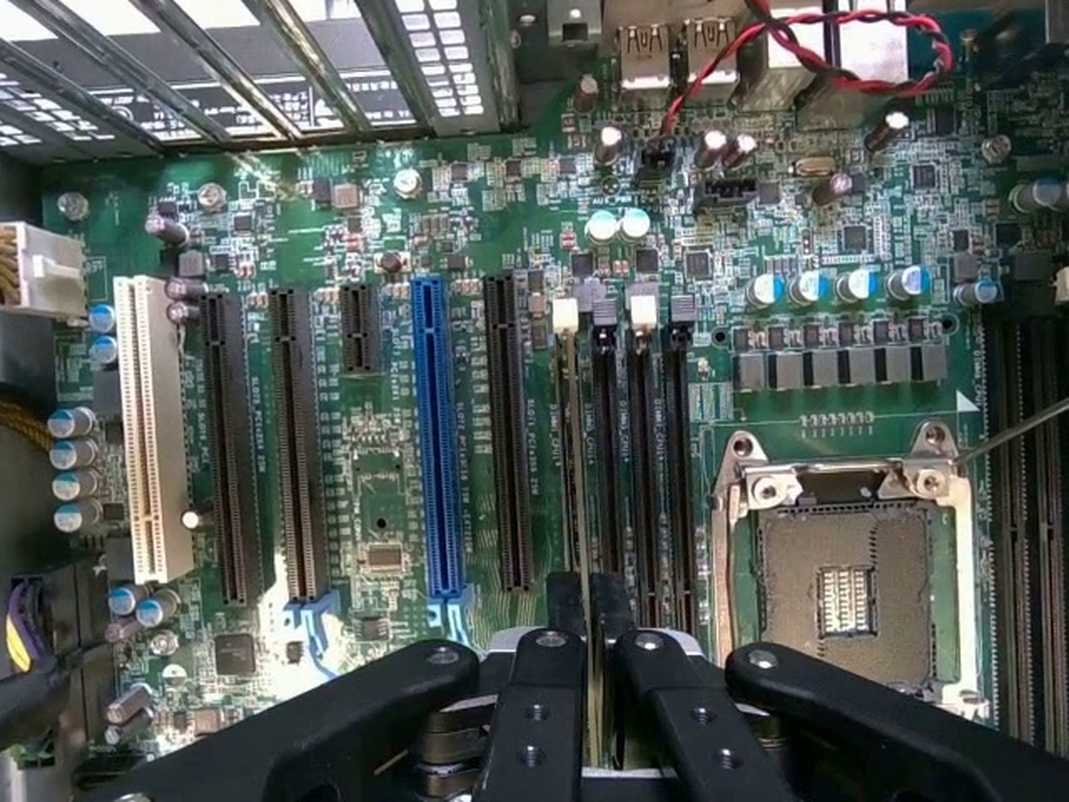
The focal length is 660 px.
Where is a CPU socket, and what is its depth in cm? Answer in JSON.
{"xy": [854, 577], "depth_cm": 19.3}
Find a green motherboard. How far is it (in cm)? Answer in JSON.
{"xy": [383, 485], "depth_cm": 19.7}
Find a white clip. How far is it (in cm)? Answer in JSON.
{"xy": [567, 313], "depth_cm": 17.6}
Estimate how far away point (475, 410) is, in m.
0.20
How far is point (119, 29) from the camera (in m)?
0.20
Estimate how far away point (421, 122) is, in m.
0.18
